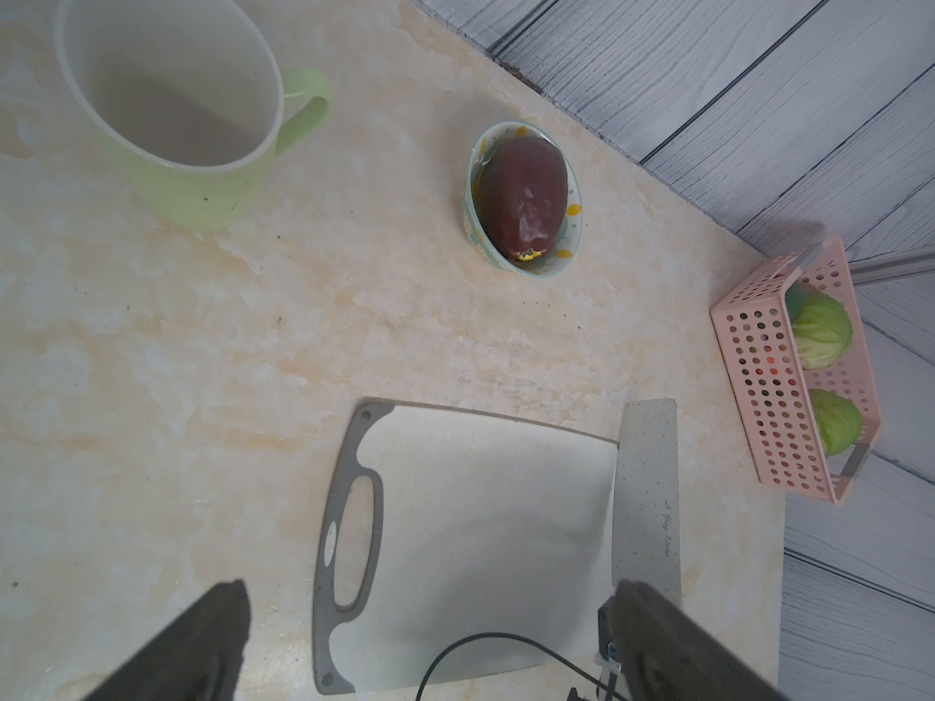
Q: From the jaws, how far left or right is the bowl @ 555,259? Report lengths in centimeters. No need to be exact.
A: Approximately 12 cm to the right.
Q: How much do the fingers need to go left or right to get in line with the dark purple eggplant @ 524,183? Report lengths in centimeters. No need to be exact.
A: From here, 8 cm to the right.
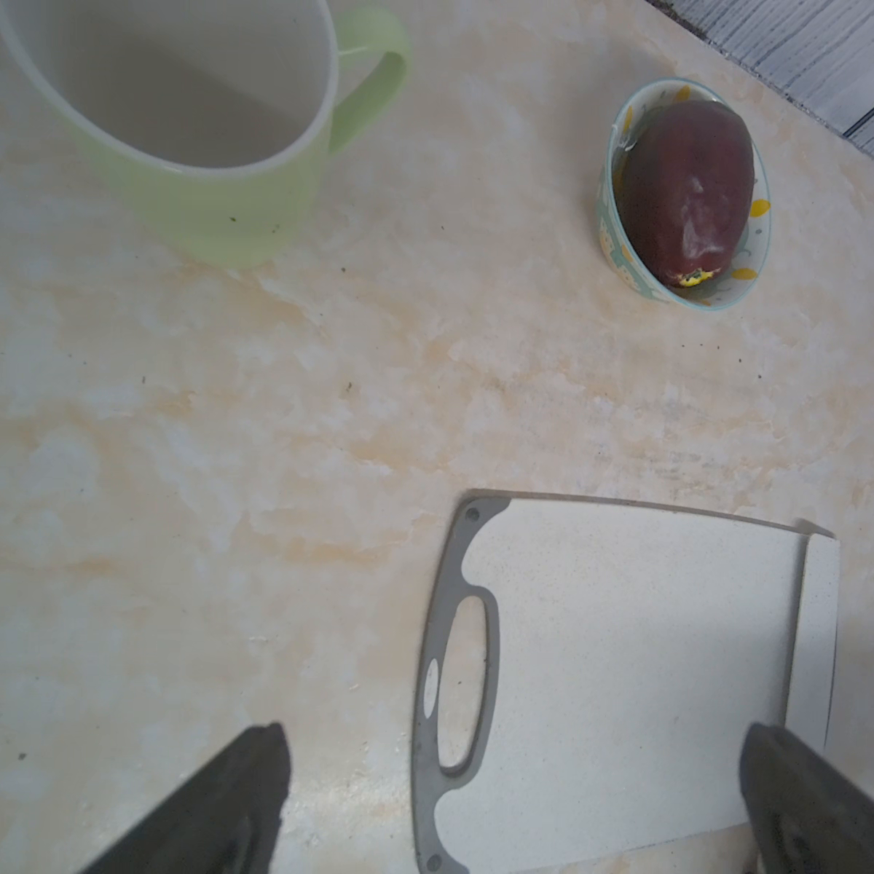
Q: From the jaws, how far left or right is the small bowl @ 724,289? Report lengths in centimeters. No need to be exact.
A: Approximately 14 cm to the right.
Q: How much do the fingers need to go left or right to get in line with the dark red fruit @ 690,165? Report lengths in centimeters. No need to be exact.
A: From here, 10 cm to the right.
